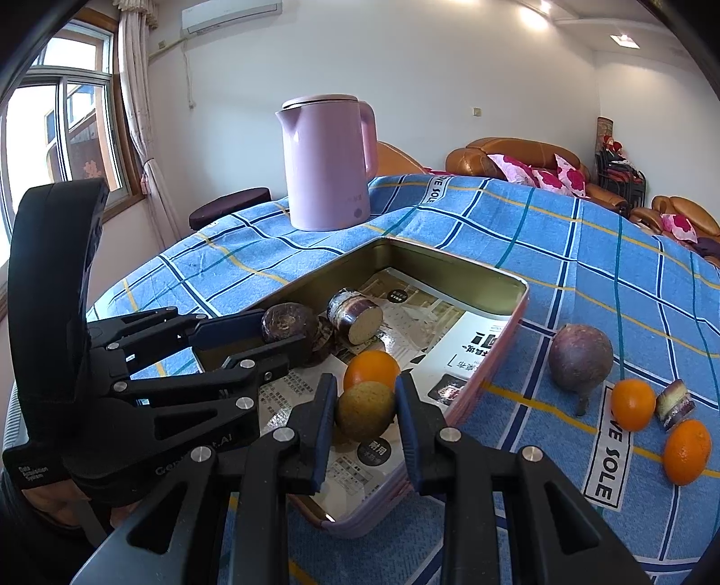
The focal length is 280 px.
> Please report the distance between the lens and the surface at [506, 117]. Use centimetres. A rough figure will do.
205 centimetres
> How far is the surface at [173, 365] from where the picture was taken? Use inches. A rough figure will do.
8 inches
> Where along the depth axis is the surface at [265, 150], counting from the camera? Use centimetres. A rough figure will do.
179 centimetres
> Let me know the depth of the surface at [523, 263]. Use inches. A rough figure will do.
11 inches
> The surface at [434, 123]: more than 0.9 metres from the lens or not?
yes
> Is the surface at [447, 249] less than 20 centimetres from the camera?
no
